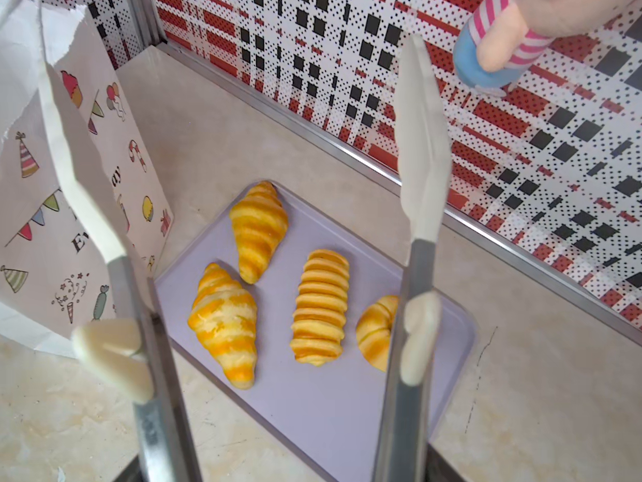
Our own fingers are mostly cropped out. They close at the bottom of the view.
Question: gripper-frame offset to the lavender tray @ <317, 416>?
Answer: 1.6 in right / 9.4 in down / 9.4 in forward

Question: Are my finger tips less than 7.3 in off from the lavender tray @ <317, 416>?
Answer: nope

